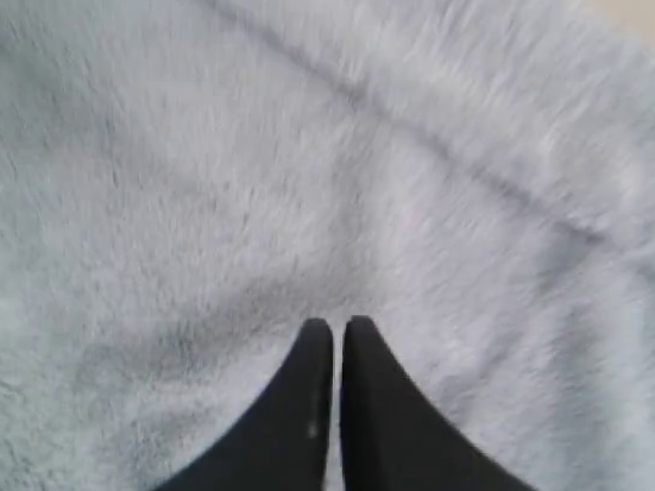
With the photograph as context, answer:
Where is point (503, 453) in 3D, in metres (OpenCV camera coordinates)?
(0.049, 0.057, 0.166)

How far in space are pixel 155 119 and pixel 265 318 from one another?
0.067m

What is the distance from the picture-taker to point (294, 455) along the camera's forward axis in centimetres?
7.2

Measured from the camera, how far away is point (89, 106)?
17.3 cm

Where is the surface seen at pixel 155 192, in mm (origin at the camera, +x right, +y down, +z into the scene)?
(-50, -16, 172)

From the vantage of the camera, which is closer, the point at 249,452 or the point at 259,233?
the point at 249,452

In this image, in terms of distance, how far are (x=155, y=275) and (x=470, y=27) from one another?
0.119 m

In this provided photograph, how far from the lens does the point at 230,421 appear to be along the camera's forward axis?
168 millimetres

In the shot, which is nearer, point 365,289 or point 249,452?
point 249,452

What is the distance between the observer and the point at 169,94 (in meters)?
0.174

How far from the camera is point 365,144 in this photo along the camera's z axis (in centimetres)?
17.4

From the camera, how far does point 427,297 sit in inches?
6.68

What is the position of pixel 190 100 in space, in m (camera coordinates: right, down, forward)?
(-0.041, -0.043, 0.174)

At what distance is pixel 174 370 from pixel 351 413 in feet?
0.271

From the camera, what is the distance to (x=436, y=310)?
0.555 ft

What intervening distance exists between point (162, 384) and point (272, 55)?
10.0 cm

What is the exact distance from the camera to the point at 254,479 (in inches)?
2.62

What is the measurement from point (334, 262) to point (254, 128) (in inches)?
1.82

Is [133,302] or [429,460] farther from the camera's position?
[133,302]

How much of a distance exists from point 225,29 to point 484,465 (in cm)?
14.8

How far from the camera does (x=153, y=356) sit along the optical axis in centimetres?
16.9
